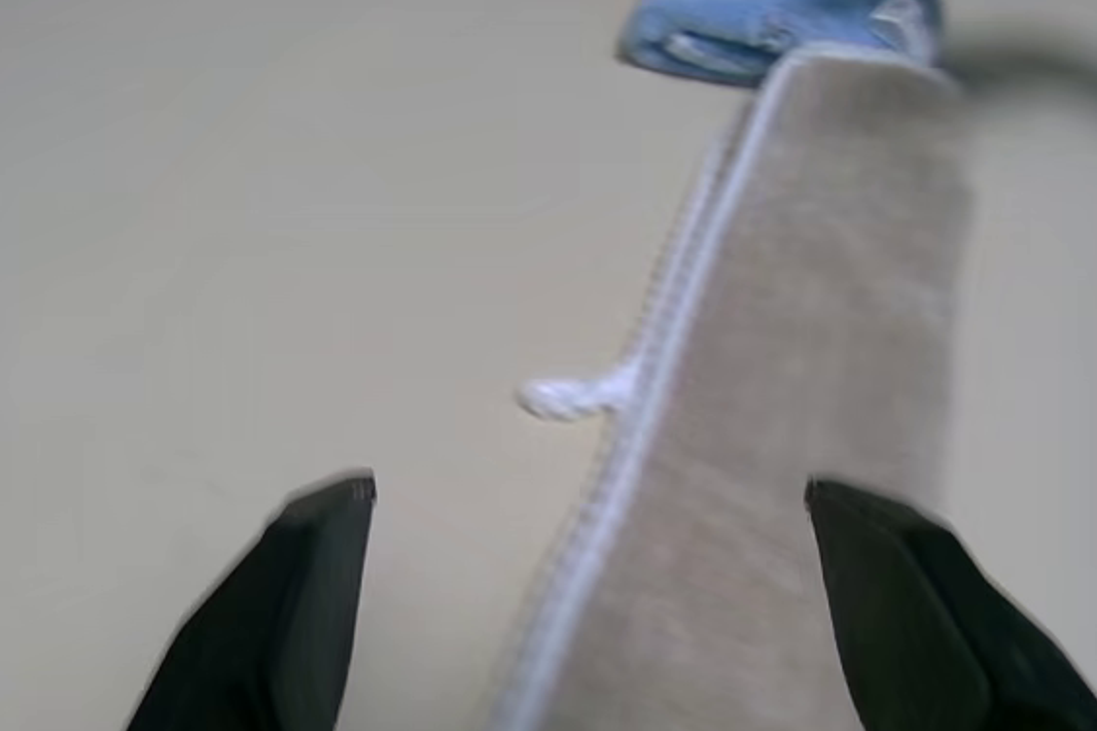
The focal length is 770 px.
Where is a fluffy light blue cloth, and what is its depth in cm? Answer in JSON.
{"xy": [722, 10], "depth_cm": 42.3}
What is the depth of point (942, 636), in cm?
8.0
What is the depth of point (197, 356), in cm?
32.5
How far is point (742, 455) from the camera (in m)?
0.293
